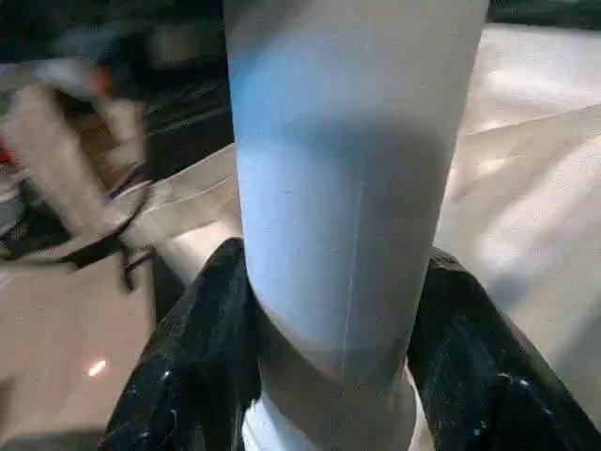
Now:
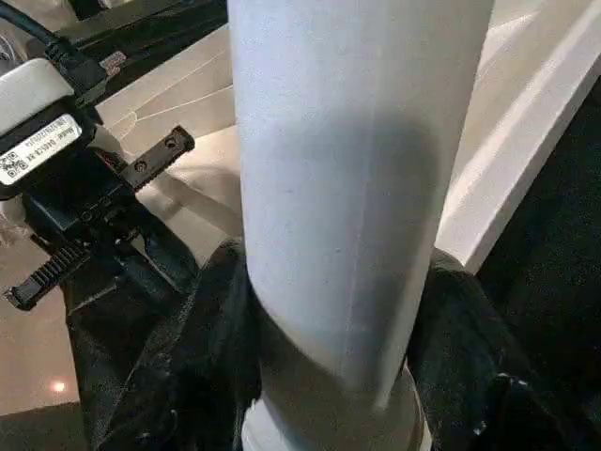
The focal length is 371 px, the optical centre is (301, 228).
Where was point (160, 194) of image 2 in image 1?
hidden
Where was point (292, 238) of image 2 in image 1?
moved
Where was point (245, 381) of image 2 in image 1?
on the gripper
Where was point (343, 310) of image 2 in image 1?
moved
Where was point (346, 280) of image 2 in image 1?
moved
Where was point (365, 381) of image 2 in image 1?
on the gripper
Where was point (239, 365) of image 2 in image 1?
on the gripper
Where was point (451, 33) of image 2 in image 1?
on the gripper
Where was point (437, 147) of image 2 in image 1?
on the gripper
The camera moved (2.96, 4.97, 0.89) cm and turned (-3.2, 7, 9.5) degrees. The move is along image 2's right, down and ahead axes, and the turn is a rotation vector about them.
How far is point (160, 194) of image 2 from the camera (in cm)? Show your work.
In image 1: hidden, so can't triangulate
Depth by eye ≈ 30.4 cm
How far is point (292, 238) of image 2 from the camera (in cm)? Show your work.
In image 1: it moved, so can't triangulate
Depth by eye ≈ 6.0 cm
